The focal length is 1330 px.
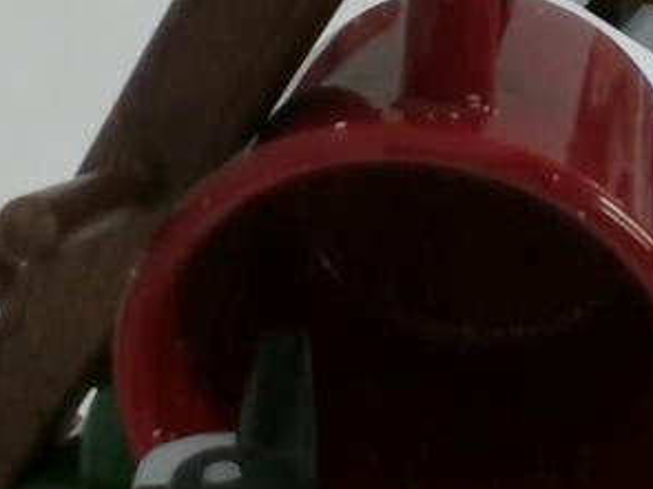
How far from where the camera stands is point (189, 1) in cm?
20.4

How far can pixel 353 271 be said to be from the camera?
0.836 feet

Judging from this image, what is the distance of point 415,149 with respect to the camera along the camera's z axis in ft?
0.553

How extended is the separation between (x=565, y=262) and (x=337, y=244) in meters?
0.043

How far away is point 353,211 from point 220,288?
3.5 centimetres

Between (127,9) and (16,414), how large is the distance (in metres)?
0.312

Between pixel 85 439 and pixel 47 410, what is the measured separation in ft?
0.042

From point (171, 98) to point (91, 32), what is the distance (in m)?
0.335

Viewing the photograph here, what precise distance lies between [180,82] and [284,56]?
0.018 m

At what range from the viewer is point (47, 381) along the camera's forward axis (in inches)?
10.37

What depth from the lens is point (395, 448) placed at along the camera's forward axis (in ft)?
0.794

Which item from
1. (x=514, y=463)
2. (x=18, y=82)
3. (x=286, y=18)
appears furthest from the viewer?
(x=18, y=82)

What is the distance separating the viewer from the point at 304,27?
20.1 cm

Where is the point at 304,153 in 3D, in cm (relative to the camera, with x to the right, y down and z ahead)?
(-0.3, -1.2, 17.2)

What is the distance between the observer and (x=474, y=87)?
0.175m

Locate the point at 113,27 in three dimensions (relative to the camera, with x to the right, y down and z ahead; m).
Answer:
(-0.086, -0.088, 0.543)

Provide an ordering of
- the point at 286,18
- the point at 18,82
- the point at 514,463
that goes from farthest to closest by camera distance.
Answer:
1. the point at 18,82
2. the point at 514,463
3. the point at 286,18

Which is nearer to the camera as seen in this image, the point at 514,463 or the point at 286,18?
the point at 286,18

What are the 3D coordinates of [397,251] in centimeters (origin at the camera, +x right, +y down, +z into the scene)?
(1.3, 0.1, 25.2)

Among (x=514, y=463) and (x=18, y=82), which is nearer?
(x=514, y=463)

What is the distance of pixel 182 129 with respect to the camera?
0.703 feet

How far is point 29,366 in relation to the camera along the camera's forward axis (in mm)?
262
